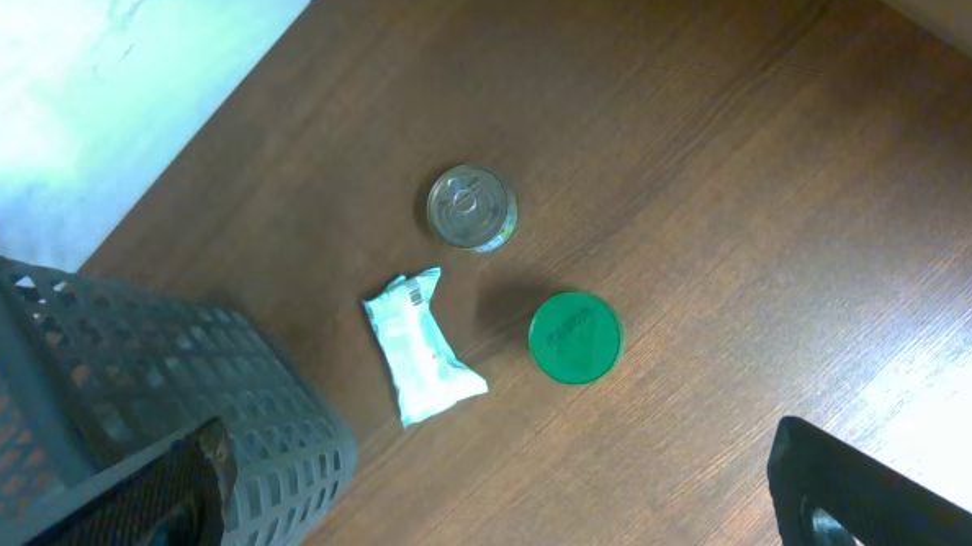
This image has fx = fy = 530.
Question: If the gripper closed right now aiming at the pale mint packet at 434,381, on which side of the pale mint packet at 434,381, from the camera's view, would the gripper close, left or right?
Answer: Right

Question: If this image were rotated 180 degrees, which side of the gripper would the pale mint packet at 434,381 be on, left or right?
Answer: Right

